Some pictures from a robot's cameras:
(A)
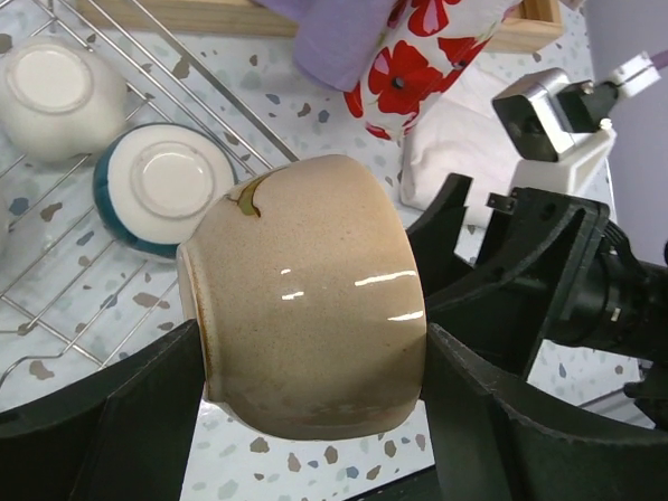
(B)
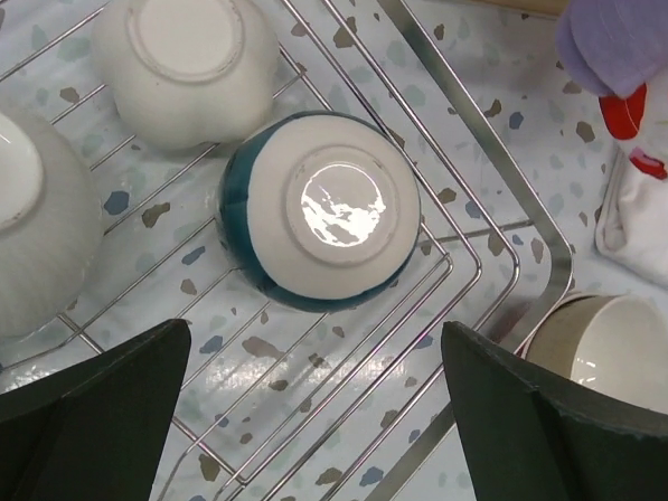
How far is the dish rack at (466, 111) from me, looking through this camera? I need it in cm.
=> 20.6 centimeters
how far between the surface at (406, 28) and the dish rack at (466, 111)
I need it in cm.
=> 4.6 centimeters
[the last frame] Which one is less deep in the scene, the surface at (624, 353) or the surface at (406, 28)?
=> the surface at (406, 28)
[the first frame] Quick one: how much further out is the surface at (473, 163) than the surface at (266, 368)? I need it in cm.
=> 39.9 centimeters
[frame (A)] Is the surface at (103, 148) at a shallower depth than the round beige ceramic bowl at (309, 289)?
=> no
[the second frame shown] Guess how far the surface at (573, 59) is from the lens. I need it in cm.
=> 20.2 centimeters
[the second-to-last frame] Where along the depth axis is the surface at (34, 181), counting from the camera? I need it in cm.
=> 36.0 centimeters
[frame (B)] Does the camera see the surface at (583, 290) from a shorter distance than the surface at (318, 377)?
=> no
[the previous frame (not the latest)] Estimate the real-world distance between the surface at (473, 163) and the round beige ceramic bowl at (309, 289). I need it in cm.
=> 45.2 centimeters
